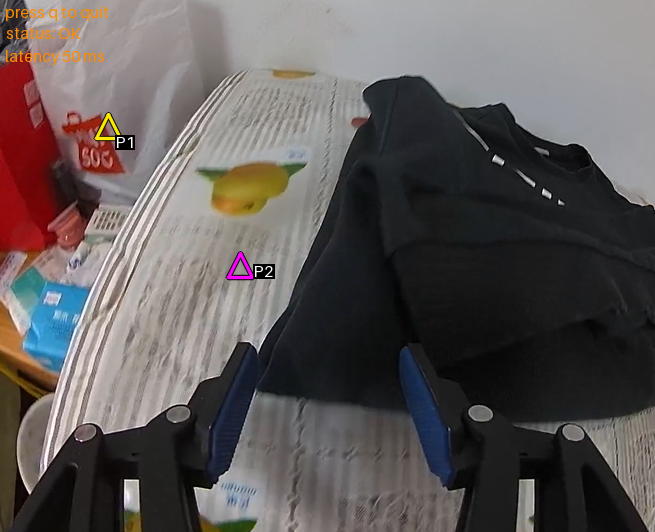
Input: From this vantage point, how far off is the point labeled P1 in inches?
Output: 12
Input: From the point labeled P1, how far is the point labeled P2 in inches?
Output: 11
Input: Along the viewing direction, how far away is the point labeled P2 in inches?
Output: 8
